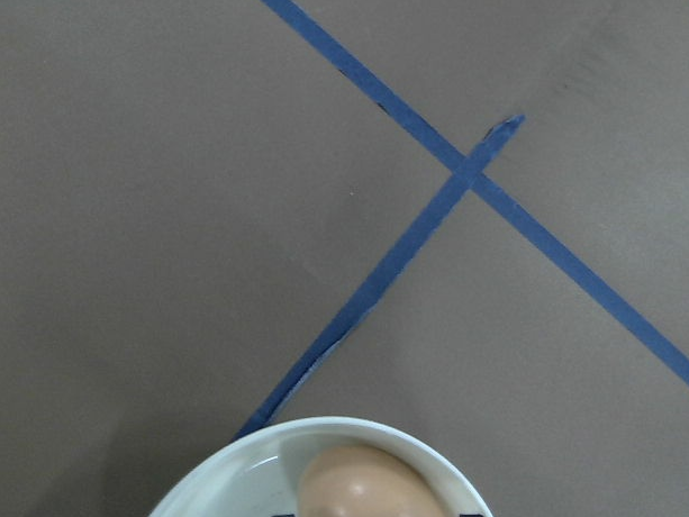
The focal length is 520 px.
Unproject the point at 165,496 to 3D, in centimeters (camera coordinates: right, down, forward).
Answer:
(-6.5, 8.6, 18.9)

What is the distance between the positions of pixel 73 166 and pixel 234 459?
127mm

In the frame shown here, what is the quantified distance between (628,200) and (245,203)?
18.1 centimetres

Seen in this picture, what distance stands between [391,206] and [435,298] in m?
0.044

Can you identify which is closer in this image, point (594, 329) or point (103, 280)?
point (103, 280)

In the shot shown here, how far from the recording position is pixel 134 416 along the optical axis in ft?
0.628

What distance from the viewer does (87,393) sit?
0.190 metres

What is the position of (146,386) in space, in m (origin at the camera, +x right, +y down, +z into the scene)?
(-0.074, 0.048, 0.194)

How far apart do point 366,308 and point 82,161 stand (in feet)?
0.415

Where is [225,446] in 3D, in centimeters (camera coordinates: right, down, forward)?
(-4.5, 7.1, 19.6)

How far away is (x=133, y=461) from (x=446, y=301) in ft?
0.449

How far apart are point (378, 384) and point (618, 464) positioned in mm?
114

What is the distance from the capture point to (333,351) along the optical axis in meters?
0.210

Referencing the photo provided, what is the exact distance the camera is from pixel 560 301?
235 millimetres

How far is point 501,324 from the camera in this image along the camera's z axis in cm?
22.7

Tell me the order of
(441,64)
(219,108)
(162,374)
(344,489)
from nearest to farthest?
1. (344,489)
2. (162,374)
3. (219,108)
4. (441,64)

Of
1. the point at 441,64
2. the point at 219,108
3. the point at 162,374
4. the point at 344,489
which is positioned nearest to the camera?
the point at 344,489

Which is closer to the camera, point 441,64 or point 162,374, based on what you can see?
point 162,374

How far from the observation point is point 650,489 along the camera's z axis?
22.9 centimetres

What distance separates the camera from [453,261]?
22.8 centimetres

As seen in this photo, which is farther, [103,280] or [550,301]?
[550,301]

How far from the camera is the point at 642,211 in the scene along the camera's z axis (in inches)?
9.93

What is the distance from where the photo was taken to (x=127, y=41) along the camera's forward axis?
215 mm
